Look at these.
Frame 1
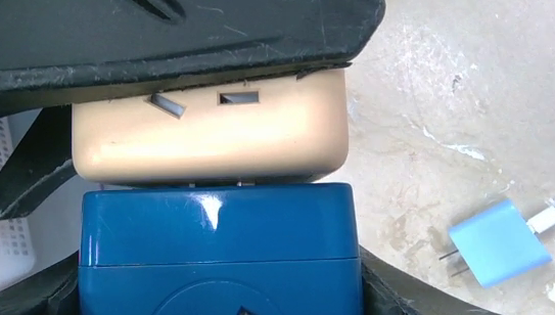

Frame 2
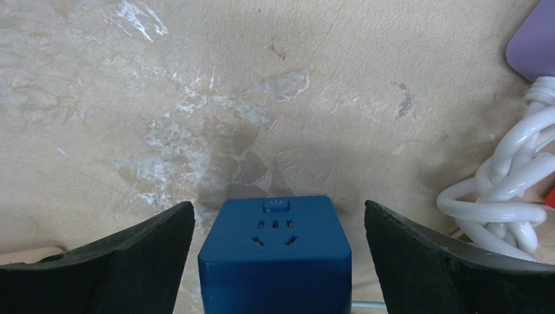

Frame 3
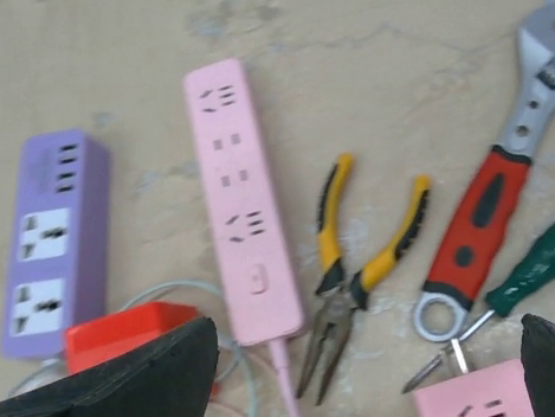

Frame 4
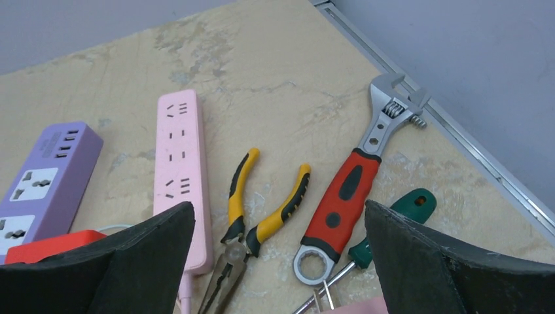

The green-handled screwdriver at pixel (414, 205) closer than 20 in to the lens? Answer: yes
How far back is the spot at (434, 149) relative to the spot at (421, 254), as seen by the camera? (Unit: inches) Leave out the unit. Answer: 7.7
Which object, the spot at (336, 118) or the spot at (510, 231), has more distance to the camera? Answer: spot at (336, 118)
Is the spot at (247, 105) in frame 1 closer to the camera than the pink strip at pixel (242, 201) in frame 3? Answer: yes
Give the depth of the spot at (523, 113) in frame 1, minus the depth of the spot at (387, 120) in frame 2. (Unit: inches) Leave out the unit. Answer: 6.3
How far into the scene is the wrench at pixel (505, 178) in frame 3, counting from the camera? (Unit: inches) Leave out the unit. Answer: 12.2
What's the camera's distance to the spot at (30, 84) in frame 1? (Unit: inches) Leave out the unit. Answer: 2.8
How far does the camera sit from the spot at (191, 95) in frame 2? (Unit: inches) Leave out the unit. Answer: 5.7
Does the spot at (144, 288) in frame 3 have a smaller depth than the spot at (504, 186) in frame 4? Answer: no
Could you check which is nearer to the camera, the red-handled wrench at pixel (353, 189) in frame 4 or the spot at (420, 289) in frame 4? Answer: spot at (420, 289) in frame 4
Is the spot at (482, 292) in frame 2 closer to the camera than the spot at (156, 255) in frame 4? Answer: yes
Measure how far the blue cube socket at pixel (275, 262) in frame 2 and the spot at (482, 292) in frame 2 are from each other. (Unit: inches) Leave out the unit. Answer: 2.5
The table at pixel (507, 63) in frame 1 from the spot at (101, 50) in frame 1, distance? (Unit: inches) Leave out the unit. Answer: 12.2
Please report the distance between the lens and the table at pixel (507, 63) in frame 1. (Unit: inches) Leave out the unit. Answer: 12.5
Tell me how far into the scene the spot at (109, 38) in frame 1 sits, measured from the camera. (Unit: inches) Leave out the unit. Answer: 3.0
